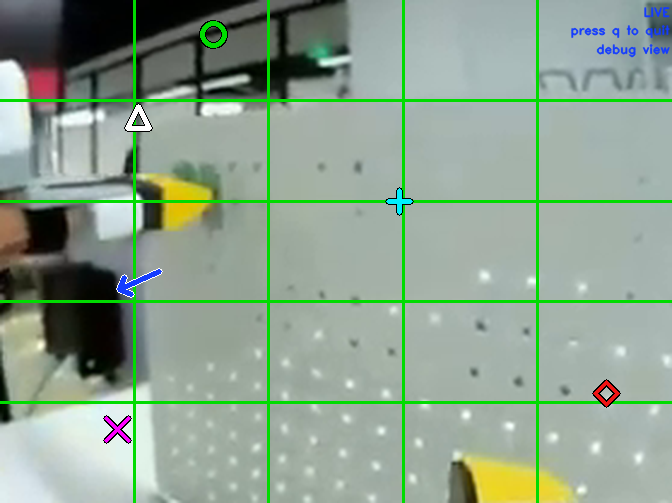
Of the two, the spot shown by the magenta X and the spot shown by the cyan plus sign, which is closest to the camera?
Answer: the spot shown by the cyan plus sign
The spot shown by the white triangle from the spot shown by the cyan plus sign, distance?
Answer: approx. 5.21 meters
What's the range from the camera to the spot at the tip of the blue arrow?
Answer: approx. 2.50 meters
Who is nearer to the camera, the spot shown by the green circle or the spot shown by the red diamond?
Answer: the spot shown by the red diamond
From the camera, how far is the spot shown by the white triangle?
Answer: approx. 4.86 meters
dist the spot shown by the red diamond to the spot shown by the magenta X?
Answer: approx. 0.57 meters
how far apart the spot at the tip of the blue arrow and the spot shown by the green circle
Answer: approx. 2.97 meters
